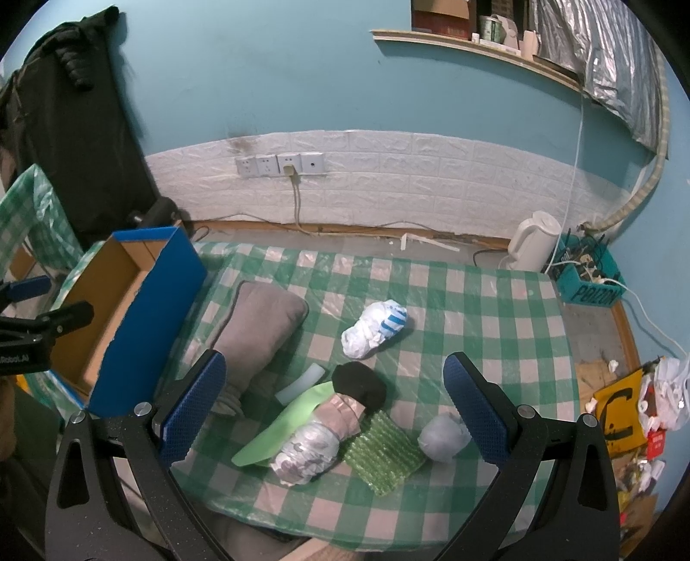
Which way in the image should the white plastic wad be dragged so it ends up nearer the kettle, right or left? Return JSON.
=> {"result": "right"}
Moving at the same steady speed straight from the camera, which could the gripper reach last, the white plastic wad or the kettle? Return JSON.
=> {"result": "the kettle"}
